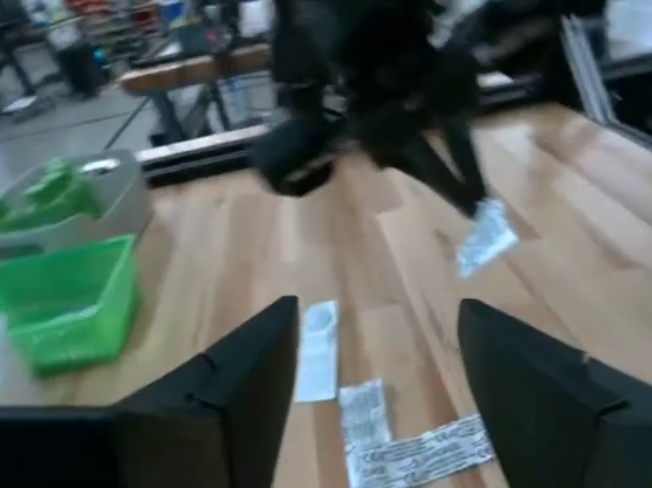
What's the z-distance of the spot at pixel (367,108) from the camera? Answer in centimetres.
Somewhere near 23.7 centimetres.
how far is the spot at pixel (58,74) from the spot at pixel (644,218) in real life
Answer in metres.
The distance is about 5.657 metres.
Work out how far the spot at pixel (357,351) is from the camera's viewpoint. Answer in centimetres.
Looks like 32.4 centimetres.
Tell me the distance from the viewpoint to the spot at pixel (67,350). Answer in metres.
Maybe 0.348 metres.
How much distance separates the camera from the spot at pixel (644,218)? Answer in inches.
15.2 inches.
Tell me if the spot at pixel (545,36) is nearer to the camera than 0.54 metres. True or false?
true
